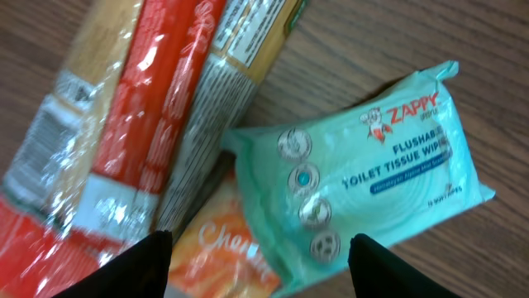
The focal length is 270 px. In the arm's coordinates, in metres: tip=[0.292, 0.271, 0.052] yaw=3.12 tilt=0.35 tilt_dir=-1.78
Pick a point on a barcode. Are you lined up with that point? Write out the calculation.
Barcode: at (31, 175)
Spot straight below the gripper: (258, 226)
Offset right in the picture ≈ -0.099 m
Offset up in the picture ≈ 0.020 m
Picture right, in the arm's axes = (cos(yaw), sin(yaw)) = (cos(3.12), sin(3.12)) = (-1.000, 0.022)
Picture up, in the arm's axes = (-sin(yaw), cos(yaw)) = (-0.022, -1.000)
Move = offset right × picture right + offset up × picture up = -0.099 × (-1.000, 0.022) + 0.020 × (-0.022, -1.000) = (0.099, -0.022) m
New position = tip + move = (0.292, 0.271) + (0.099, -0.022) = (0.391, 0.249) m
Distance to move = √(0.099² + (-0.022)²) = 0.101 m
Lined up (within 0.02 m)? 0.101 ≥ 0.02, so no
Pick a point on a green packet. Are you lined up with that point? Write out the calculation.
Green packet: at (364, 170)
Spot straight below the gripper: (258, 226)
Offset right in the picture ≈ 0.047 m
Offset up in the picture ≈ 0.023 m
Picture right, in the arm's axes = (cos(yaw), sin(yaw)) = (cos(3.12), sin(3.12)) = (-1.000, 0.022)
Picture up, in the arm's axes = (-sin(yaw), cos(yaw)) = (-0.022, -1.000)
Move = offset right × picture right + offset up × picture up = 0.047 × (-1.000, 0.022) + 0.023 × (-0.022, -1.000) = (-0.048, -0.022) m
New position = tip + move = (0.292, 0.271) + (-0.048, -0.022) = (0.244, 0.249) m
Distance to move = √((-0.048)² + (-0.022)²) = 0.053 m
Lined up (within 0.02 m)? 0.053 ≥ 0.02, so no
